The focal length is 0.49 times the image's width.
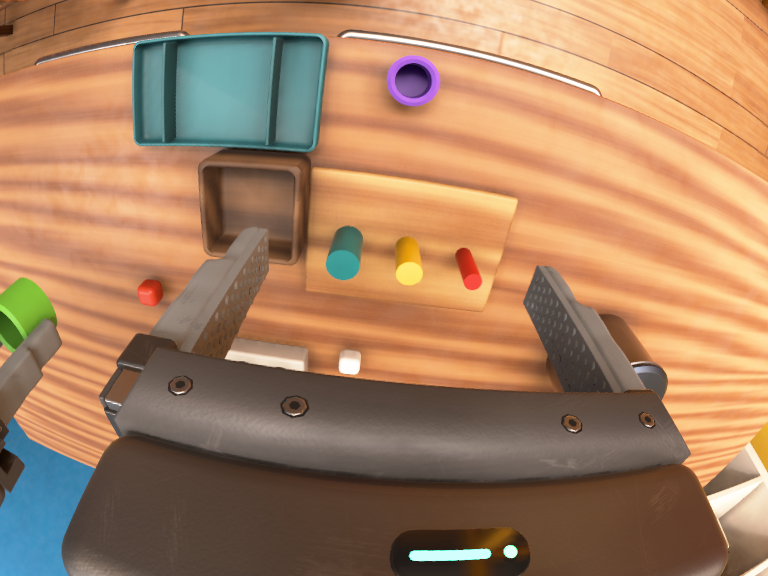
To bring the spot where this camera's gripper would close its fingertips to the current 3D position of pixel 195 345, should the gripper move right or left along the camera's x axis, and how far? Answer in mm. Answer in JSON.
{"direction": "left", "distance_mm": 55}

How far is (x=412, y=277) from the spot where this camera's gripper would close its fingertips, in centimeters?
15.9

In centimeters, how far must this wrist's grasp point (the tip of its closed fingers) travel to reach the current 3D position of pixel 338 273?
16.3

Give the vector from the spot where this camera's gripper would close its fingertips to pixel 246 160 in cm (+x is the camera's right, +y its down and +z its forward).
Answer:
(-11.8, -9.3, 12.3)

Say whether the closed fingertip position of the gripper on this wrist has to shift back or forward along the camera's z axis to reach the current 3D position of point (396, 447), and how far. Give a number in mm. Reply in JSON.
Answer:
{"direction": "back", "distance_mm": 98}

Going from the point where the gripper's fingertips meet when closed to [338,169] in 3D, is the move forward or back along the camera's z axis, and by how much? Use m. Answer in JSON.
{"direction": "forward", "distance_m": 0.162}

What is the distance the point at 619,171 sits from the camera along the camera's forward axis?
30.9cm

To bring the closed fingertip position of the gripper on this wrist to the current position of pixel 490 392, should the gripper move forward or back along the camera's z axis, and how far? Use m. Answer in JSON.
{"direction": "back", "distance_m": 0.085}

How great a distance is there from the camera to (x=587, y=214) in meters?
0.336

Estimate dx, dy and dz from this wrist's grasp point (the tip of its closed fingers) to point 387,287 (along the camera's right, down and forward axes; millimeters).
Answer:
(-5, 8, 223)

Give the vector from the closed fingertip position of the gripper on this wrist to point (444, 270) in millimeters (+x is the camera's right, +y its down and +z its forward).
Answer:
(51, -8, 212)

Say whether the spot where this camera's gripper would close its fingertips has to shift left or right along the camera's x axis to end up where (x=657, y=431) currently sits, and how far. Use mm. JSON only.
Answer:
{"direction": "right", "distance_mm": 49}

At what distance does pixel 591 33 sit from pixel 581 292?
104.0cm

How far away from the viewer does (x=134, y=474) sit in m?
0.041

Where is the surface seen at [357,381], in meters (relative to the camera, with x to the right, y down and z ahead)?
(-0.005, 0.017, 0.065)

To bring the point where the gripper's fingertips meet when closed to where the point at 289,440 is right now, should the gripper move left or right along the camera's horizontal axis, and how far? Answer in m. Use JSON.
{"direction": "left", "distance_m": 0.022}

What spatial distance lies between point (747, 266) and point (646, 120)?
30.5 centimetres

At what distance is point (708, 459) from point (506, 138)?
101.9cm

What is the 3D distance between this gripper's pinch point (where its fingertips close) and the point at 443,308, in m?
0.254

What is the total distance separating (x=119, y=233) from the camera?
35.0 centimetres
